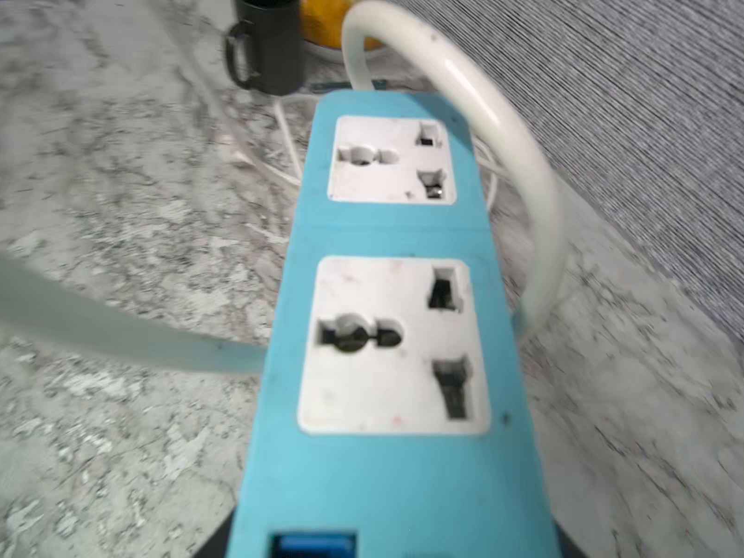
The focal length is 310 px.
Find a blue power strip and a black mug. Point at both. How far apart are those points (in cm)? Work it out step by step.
Blue power strip: pixel (423, 483), depth ≈ 4.9 cm
Black mug: pixel (266, 31), depth ≈ 38.8 cm
Offset in the image plane ≈ 34.8 cm
Depth offset = 38.8 − 4.9 = 33.9 cm
Straight-line distance = √(offset in the image plane² + depth offset²) = √(34.8² + 33.9²) = 48.6 cm
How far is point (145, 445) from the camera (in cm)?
22.6
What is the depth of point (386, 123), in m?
0.099
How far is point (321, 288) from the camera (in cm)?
7.0
